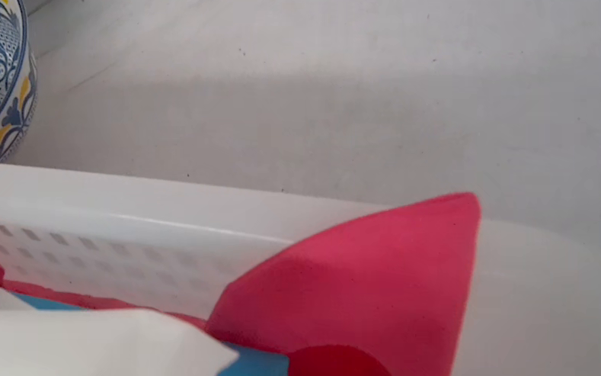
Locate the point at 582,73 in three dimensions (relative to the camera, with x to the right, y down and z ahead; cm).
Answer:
(10.7, -4.2, 24.4)

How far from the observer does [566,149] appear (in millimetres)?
232

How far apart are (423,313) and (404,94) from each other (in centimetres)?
15.5

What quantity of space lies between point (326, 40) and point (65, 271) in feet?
0.561

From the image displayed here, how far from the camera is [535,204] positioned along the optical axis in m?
0.224

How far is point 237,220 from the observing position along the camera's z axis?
12.4 cm

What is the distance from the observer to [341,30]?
26.7 centimetres

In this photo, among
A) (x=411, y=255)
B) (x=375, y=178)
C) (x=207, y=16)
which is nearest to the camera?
(x=411, y=255)

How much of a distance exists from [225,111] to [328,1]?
74mm

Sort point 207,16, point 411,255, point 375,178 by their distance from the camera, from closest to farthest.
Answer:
point 411,255, point 375,178, point 207,16

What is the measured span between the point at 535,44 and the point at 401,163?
0.073 meters

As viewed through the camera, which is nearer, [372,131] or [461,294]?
[461,294]

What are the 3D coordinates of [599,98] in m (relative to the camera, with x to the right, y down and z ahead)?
(0.111, -0.031, 0.239)

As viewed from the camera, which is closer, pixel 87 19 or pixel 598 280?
pixel 598 280

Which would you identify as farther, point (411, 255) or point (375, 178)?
point (375, 178)

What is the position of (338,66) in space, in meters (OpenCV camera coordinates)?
(0.015, -0.053, 0.259)

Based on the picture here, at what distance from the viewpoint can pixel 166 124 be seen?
257mm

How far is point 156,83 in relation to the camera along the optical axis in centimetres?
26.8

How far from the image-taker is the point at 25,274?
0.152 meters

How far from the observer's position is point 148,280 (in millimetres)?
141

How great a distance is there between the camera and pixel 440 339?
0.109m

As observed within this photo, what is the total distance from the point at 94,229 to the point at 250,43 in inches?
6.45

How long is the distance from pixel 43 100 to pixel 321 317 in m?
0.232
